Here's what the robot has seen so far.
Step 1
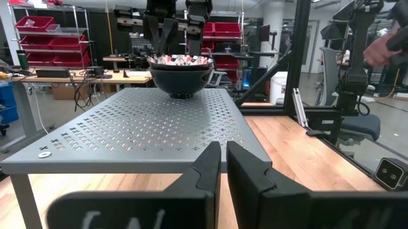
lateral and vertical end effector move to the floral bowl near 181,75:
Left: 51 mm, then up: 4 mm.
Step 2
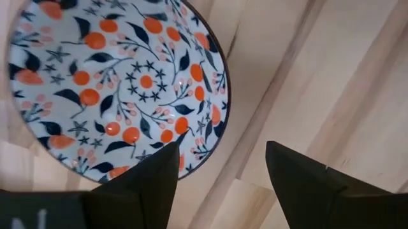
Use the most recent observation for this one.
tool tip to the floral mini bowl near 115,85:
93 mm.
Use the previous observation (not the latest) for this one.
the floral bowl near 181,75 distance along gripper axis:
242 mm.
